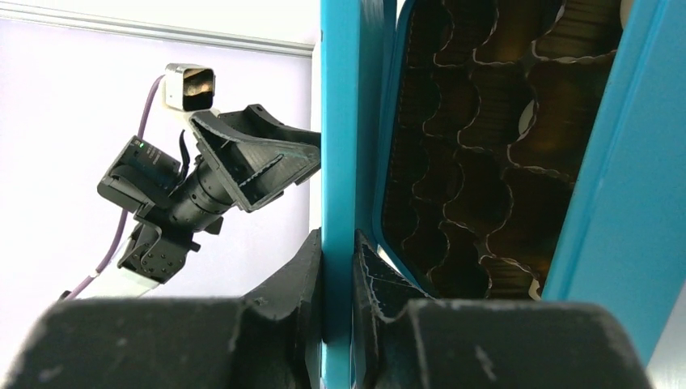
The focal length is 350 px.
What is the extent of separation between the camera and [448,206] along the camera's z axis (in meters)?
0.21

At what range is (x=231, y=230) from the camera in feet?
3.10

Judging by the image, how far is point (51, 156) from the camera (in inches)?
33.46

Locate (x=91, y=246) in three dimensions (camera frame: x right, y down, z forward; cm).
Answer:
(-62.0, 12.6, 85.9)

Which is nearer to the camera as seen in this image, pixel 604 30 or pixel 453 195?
pixel 604 30

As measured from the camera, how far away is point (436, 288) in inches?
8.28

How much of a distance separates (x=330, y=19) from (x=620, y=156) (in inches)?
4.03

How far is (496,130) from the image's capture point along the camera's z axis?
7.60 inches

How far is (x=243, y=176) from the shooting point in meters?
0.31

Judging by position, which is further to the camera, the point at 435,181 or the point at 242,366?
the point at 435,181

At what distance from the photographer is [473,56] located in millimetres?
186

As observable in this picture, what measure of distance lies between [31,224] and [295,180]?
2.892 feet

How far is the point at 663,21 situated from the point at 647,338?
115mm

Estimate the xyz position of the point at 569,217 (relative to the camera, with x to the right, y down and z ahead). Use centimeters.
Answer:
(7.9, 0.8, 12.0)

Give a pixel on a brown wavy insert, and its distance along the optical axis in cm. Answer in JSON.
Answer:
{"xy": [477, 138], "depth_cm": 19.5}

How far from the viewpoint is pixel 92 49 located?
0.89m

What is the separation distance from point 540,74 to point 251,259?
89.8cm

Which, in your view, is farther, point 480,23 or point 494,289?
point 480,23
